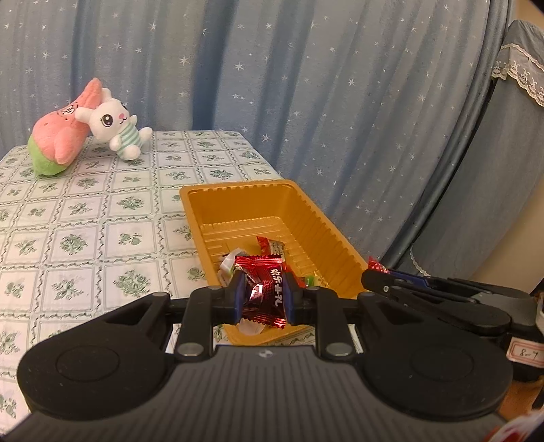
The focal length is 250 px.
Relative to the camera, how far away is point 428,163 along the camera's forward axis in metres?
0.982

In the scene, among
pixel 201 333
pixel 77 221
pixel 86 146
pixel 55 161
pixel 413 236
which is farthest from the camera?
pixel 413 236

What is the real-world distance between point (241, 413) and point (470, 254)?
4.119 feet

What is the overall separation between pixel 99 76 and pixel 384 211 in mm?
1360

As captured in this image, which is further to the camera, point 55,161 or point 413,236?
point 413,236

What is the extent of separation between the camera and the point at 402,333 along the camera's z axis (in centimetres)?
6.2

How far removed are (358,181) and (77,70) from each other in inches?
50.67

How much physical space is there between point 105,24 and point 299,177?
933mm

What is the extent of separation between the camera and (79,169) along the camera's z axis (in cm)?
46.8

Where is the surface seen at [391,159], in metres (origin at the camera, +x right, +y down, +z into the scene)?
(0.585, -0.260, 1.057)

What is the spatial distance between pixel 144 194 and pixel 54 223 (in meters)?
0.189

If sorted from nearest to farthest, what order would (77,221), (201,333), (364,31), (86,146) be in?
1. (201,333)
2. (77,221)
3. (86,146)
4. (364,31)

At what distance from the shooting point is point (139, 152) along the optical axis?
0.517 metres

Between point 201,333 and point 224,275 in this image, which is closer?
point 201,333

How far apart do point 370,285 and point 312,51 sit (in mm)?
797

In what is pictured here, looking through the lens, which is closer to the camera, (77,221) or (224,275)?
(224,275)

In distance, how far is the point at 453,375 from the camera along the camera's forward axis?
0.040 metres

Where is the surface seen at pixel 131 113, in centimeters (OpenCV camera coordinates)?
(-45.3, -34.7, 73.0)

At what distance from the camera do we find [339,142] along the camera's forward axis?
2.912 ft

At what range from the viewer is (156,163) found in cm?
54.7

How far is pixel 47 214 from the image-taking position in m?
0.339

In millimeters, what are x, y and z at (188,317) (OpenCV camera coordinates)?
(-25, 34, 77)

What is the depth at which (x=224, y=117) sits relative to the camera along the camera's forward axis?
81.8cm
